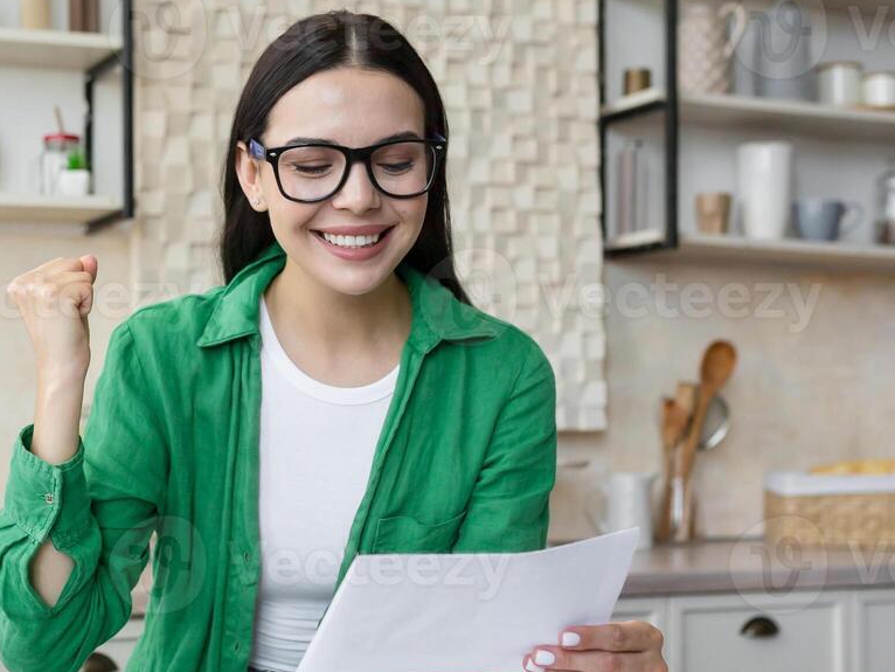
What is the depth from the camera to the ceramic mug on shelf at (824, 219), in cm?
338.9
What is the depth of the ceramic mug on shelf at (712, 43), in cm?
331.8
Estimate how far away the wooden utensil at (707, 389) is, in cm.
348.0
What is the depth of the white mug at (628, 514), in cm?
320.5
